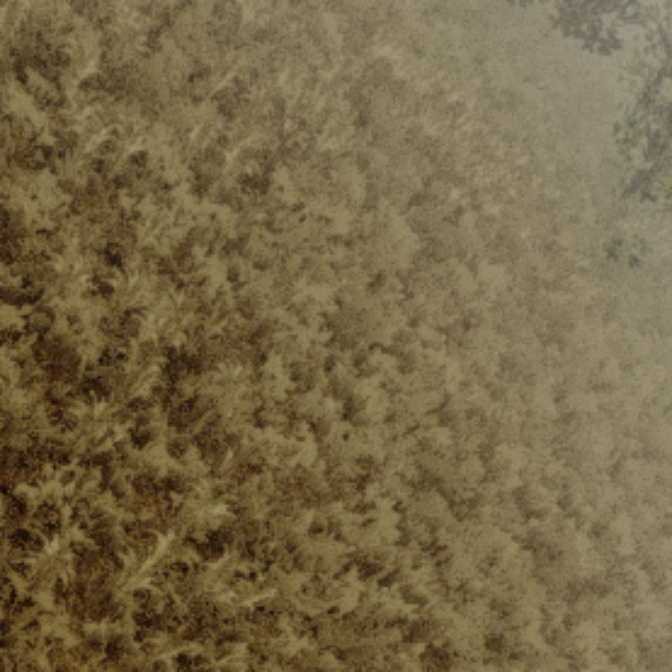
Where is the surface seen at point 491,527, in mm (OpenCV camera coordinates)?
(1686, 2092, 8131)

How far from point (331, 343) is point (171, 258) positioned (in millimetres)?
2143

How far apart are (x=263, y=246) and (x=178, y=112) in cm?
155

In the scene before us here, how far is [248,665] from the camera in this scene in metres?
5.98

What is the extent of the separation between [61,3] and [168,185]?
6.62ft

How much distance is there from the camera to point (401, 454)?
8033 millimetres

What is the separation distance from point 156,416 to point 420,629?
131 inches

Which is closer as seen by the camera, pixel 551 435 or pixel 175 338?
pixel 175 338

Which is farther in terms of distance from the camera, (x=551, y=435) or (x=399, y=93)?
(x=399, y=93)

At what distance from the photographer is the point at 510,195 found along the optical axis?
13.4 meters

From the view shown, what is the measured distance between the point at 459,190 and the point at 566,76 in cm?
862

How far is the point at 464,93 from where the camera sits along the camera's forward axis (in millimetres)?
14146

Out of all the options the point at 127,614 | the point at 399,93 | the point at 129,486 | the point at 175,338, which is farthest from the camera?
the point at 399,93

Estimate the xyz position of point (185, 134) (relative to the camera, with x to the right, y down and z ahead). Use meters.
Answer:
(-1.56, -2.01, 8.74)

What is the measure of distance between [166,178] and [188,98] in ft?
3.79

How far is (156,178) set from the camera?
27.1ft

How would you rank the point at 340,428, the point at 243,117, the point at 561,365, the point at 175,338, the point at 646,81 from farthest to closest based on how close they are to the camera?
the point at 646,81
the point at 561,365
the point at 243,117
the point at 340,428
the point at 175,338

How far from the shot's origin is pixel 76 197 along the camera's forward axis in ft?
25.2

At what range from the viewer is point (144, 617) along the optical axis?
18.6 ft

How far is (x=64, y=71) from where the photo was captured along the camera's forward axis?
8110 millimetres

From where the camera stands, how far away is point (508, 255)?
12727 mm

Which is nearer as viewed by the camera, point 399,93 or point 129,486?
point 129,486

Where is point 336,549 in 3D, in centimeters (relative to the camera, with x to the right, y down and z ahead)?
(0, 195, 679)
